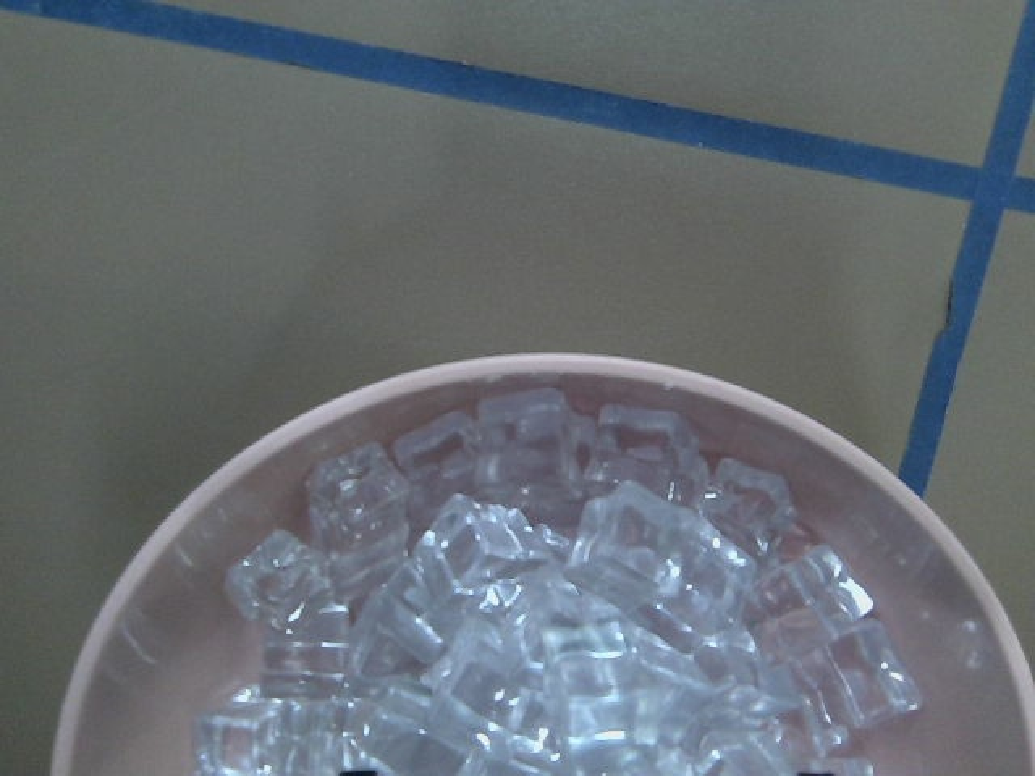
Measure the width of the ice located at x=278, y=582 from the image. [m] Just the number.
0.025

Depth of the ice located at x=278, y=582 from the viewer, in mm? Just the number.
192

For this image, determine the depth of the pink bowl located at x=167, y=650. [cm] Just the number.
17.1

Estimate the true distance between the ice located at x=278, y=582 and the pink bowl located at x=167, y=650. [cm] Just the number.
3.0

